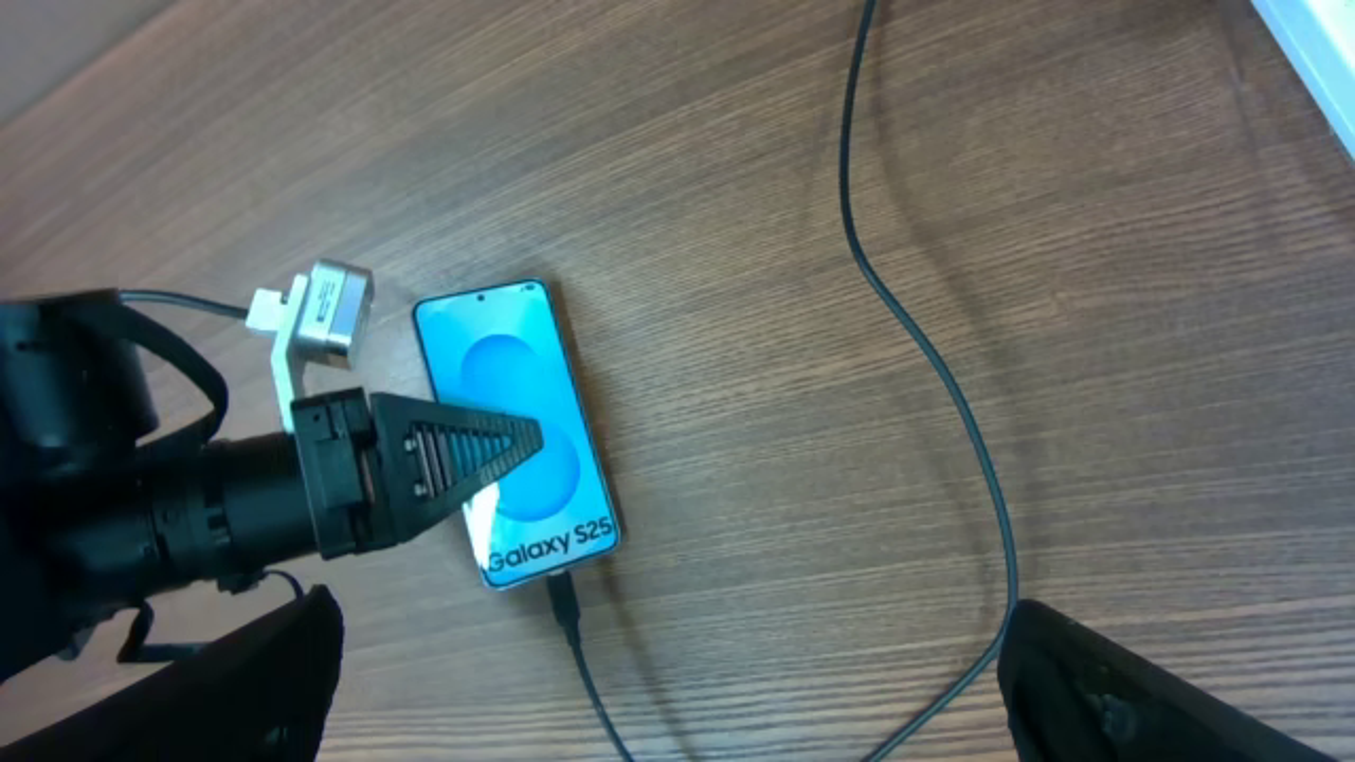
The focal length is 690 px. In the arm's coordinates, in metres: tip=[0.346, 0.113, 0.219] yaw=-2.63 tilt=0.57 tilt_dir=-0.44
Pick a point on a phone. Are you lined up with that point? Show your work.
Phone: at (543, 525)
Going straight down, the gripper lands at: (850, 469)
Gap right in the picture: about -0.144 m
Gap up in the picture: about -0.032 m
Picture right, in the arm's axes = (cos(yaw), sin(yaw)) = (cos(-2.63), sin(-2.63)) = (-0.872, -0.490)
Picture up, in the arm's axes = (-sin(yaw), cos(yaw)) = (0.490, -0.872)
Move = gap right * picture right + gap up * picture up = -0.144 * (-0.872, -0.490) + (-0.032) * (0.490, -0.872) = (0.110, 0.098) m
Target = tip + move = (0.346, 0.113) + (0.110, 0.098) = (0.456, 0.211) m
Distance to move = sqrt(0.110^2 + 0.098^2) = 0.147 m
Lined up (within 0.02 m)? 0.147 >= 0.02, so no
